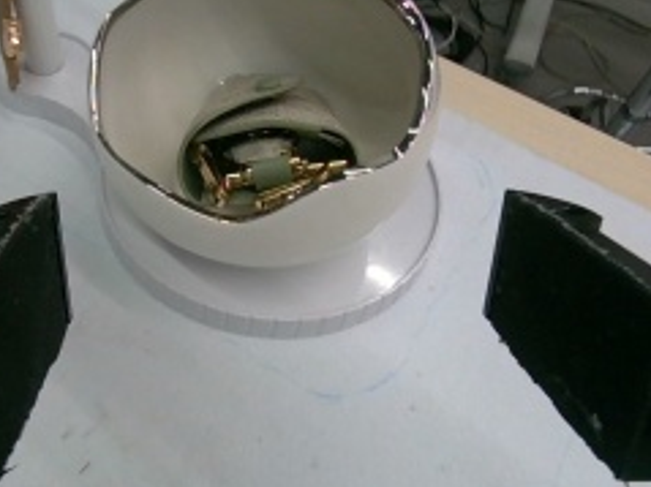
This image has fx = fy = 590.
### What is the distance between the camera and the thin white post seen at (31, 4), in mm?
273 mm

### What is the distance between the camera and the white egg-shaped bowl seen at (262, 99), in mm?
209 mm

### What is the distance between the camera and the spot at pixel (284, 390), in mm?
238 mm

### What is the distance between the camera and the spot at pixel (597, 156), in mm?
405 mm

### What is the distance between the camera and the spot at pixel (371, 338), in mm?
263 mm

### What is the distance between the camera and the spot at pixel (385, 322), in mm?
270 mm

